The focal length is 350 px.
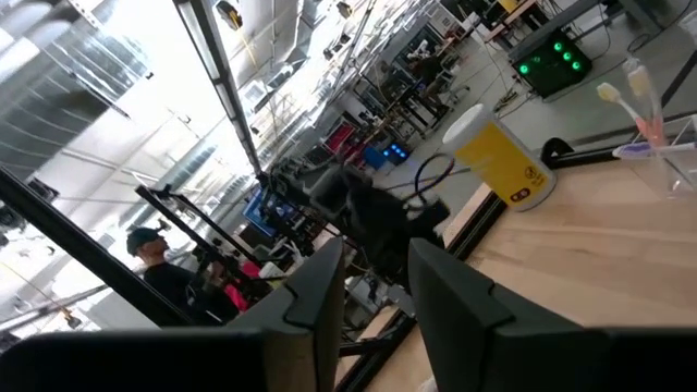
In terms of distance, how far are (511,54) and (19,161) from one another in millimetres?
4055

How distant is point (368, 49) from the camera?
5.312 meters

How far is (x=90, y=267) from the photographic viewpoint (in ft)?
2.079

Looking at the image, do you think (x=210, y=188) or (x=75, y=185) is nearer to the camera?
(x=75, y=185)

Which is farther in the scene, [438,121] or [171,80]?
[438,121]

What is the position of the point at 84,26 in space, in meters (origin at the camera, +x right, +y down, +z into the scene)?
(-1.506, -0.955, 2.014)

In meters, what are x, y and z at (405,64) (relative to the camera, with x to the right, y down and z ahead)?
(0.901, -1.950, 5.369)

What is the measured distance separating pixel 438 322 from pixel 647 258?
47.7cm

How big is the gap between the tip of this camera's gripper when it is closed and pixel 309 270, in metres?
0.035

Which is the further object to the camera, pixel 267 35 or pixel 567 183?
pixel 267 35

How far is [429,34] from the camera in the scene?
17.373 feet

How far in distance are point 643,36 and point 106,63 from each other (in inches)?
154.31

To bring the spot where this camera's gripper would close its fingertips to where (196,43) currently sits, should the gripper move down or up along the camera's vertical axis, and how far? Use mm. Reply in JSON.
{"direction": "up", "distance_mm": 1006}

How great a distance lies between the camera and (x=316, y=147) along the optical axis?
5.479 m

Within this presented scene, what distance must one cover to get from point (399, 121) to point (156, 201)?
4232 mm

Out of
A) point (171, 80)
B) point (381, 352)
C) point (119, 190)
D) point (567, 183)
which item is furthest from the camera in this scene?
point (119, 190)

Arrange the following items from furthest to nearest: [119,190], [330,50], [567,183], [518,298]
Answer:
[330,50]
[119,190]
[567,183]
[518,298]

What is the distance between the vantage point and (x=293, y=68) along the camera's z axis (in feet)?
17.178

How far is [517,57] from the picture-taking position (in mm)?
3329

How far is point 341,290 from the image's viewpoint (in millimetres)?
87

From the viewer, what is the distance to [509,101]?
13.923 feet

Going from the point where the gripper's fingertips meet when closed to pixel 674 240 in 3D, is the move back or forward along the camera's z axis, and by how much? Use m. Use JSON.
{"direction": "forward", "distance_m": 0.297}

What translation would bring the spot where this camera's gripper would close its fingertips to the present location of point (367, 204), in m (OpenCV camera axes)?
(0.019, -0.003, 0.396)

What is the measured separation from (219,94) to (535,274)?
3.232m

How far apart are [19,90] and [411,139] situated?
4.623m

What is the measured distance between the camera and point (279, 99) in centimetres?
530.3

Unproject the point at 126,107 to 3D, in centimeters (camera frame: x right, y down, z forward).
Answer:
(-168.4, -65.7, 269.1)
